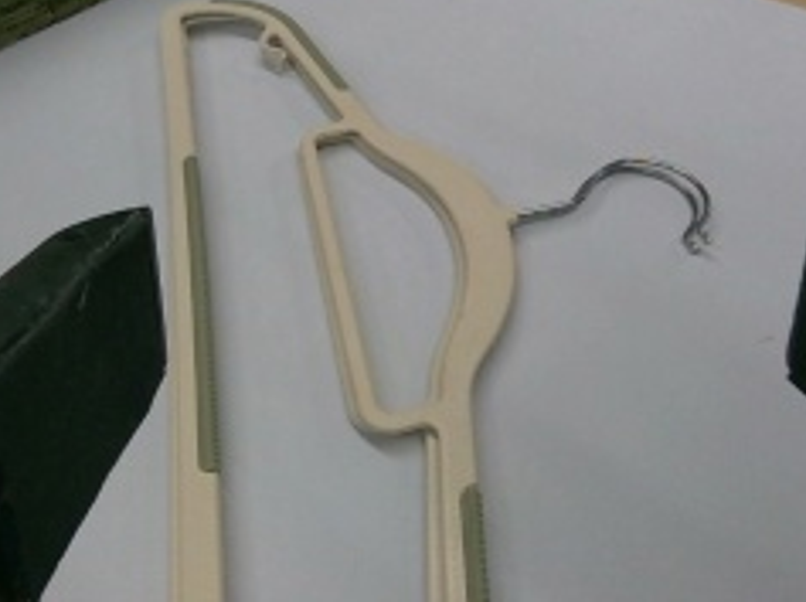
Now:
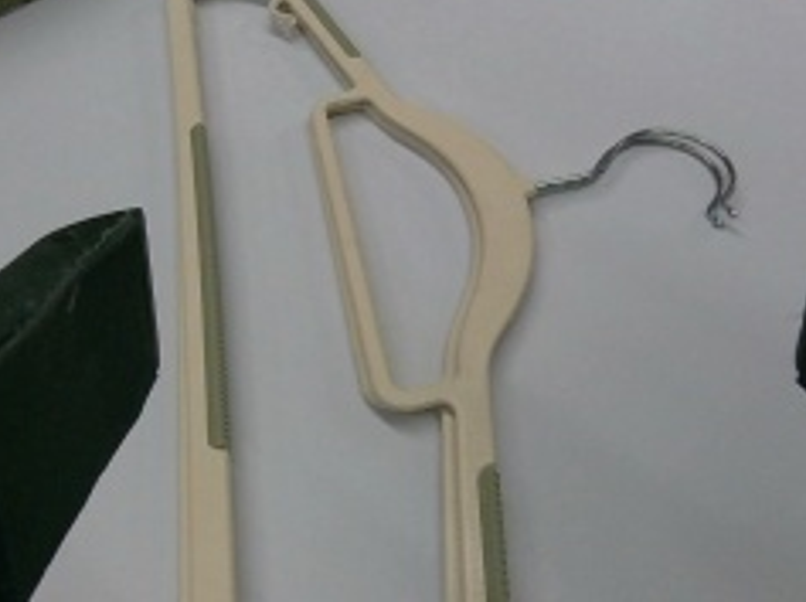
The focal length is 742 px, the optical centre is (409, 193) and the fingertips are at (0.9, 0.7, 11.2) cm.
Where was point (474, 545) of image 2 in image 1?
[456, 563]
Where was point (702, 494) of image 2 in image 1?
[683, 508]
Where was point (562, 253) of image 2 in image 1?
[544, 279]
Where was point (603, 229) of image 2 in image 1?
[583, 256]
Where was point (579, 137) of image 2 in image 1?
[560, 166]
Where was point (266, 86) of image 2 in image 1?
[257, 118]
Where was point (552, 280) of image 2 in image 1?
[534, 306]
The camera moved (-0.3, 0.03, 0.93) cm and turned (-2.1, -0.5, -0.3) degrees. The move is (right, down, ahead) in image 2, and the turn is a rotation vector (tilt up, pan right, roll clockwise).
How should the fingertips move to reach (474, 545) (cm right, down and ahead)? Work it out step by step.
Match in image 1: (456, 563)
Lens distortion: small
Without the rotation = (456, 563) rotated by (2.1, 0.5, 0.3) degrees = (460, 530)
Shift in y = 530 − 545 = -15 px
Pixels from centre = 530 − 193 = 337 px
Depth = (focal length × move down − pixels from centre × move ahead) ÷ shift = (742 × 0.03 − 337 × 0.93) ÷ (-15) = (22.26 − 313.41) ÷ (-15) = -291.15 ÷ (-15) = 19.4 cm
Right of the camera = (x − centre x) × depth ÷ focal length = (474 − 409) × 19.4 ÷ 742 = 1.7 cm
Down from the camera = (y − centre y) × depth ÷ focal length = (545 − 193) × 19.4 ÷ 742 = 9.2 cm
Offset = (right, down, depth) − fingertips = (1.7, 9.2, 19.4) − (0.9, 0.7, 11.2) = (0.8, 8.5, 8.2) cm
Is that point where the fingertips would close? no
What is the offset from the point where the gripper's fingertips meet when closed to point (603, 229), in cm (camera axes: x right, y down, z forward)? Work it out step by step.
Match in image 1: (583, 256)
Lens distortion: small
Without the rotation = (583, 256) rotated by (2.1, 0.5, 0.3) degrees = (589, 230)
Shift in x = 589 − 603 = -14 px
Pixels from centre = 589 − 409 = 180 px
Depth = (focal length × move right − pixels from centre × move ahead) ÷ shift = (742 × (-0.3) − 180 × 0.93) ÷ (-14) = (-222.6 − 167.4) ÷ (-14) = -390 ÷ (-14) = 27.9 cm
Right of the camera = (x − centre x) × depth ÷ focal length = (603 − 409) × 27.9 ÷ 742 = 7.3 cm
Down from the camera = (y − centre y) × depth ÷ focal length = (229 − 193) × 27.9 ÷ 742 = 1.4 cm
Offset = (right, down, depth) − fingertips = (7.3, 1.4, 27.9) − (0.9, 0.7, 11.2) = (6.4, 0.7, 16.7) cm
Is that point where the fingertips would close? no
